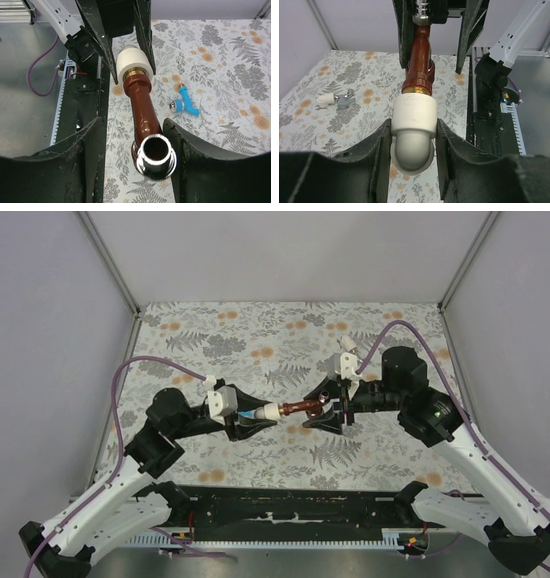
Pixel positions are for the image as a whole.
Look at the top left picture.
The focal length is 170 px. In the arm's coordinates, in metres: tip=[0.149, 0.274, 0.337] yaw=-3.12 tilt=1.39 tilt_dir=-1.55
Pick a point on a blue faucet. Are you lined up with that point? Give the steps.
Blue faucet: pixel (185, 101)
Going straight down, the gripper lands at: (132, 121)
Error right in the picture ≈ 0.166 m
Error up in the picture ≈ 0.185 m
Picture right, in the arm's axes = (cos(yaw), sin(yaw)) = (cos(-3.12), sin(-3.12)) = (-1.000, -0.022)
Picture up, in the arm's axes = (-sin(yaw), cos(yaw)) = (0.022, -1.000)
Move = error right × picture right + error up × picture up = 0.166 × (-1.000, -0.022) + 0.185 × (0.022, -1.000) = (-0.162, -0.189) m
New position = tip + move = (0.149, 0.274) + (-0.162, -0.189) = (-0.013, 0.085) m
Distance to move = √((-0.162)² + (-0.189)²) = 0.249 m
Lined up (within 0.02 m)? 0.249 ≥ 0.02, so no
